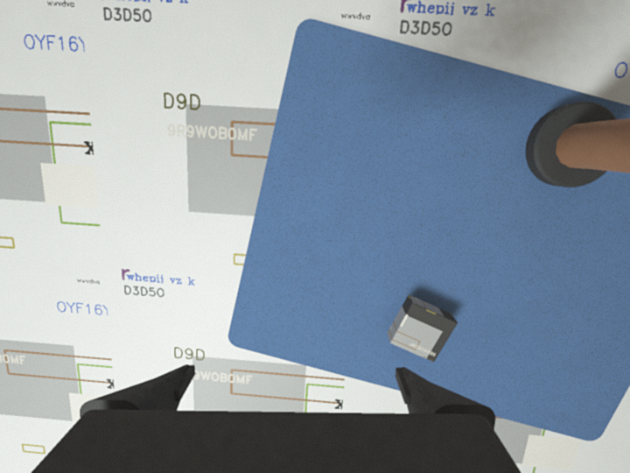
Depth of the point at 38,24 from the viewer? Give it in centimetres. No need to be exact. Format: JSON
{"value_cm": 39}
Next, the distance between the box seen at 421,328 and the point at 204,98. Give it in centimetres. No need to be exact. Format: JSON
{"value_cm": 38}
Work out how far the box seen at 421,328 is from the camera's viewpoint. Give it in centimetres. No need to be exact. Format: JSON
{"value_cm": 42}
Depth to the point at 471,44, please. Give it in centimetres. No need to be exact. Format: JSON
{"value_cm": 37}
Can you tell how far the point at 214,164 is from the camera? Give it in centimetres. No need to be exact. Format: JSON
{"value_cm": 41}
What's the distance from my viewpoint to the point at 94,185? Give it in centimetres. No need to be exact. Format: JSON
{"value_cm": 43}
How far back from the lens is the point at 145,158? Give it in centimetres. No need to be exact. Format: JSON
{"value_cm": 42}
